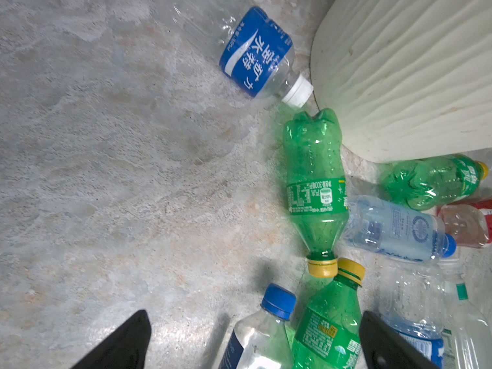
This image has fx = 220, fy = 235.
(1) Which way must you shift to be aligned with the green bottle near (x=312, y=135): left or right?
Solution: right
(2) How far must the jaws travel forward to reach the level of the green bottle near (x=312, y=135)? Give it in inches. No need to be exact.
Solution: I'd say 6 inches.
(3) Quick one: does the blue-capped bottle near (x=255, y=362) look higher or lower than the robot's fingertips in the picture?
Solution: The blue-capped bottle near (x=255, y=362) is lower in the picture.
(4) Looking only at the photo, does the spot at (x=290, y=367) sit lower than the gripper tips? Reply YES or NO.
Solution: YES.
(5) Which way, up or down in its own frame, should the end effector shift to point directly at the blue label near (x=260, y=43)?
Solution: Go up.
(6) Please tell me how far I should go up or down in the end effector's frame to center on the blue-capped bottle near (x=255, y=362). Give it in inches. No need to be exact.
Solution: Shift 5 inches down.
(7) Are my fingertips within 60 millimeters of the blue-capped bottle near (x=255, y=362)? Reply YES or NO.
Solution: NO
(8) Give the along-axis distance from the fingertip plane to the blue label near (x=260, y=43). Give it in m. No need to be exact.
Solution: Estimated 0.17 meters.
